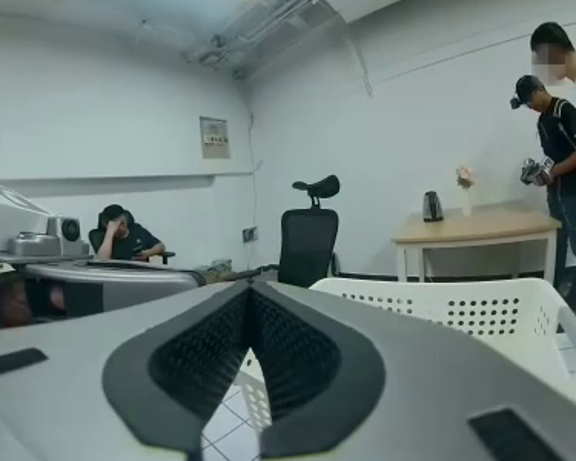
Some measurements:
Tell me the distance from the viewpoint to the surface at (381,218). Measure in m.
2.524
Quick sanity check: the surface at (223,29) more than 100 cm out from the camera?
yep
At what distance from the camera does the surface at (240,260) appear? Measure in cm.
337.7
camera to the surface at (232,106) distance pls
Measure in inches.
120.4
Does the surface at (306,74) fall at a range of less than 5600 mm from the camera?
yep
